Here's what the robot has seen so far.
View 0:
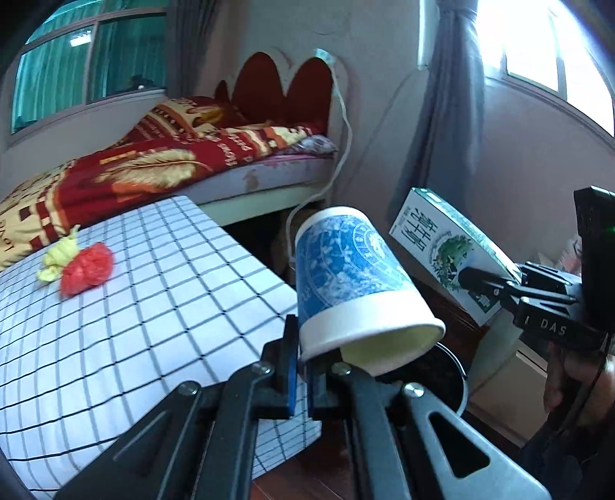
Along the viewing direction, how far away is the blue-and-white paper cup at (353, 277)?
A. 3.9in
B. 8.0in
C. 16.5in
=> A
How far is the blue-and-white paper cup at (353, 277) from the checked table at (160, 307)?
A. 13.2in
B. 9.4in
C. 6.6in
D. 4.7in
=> B
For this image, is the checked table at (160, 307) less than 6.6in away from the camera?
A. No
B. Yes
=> A
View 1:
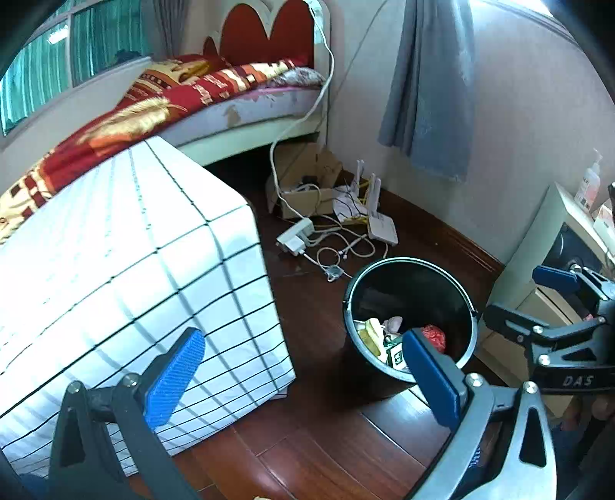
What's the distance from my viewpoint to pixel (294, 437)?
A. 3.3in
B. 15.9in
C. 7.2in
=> B
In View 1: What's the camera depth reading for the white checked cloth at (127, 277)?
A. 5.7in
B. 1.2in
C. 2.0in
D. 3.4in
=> A
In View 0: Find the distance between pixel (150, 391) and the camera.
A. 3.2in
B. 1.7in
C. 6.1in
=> C
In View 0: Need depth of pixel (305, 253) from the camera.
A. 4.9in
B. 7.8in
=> A
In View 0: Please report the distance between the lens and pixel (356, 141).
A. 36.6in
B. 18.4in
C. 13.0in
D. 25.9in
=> A
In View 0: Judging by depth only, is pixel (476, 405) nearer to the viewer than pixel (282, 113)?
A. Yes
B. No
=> A
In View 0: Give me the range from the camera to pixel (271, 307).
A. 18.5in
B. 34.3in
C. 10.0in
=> C
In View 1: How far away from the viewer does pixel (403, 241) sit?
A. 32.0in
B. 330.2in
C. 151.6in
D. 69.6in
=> A
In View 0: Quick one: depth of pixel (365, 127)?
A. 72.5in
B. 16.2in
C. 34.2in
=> C
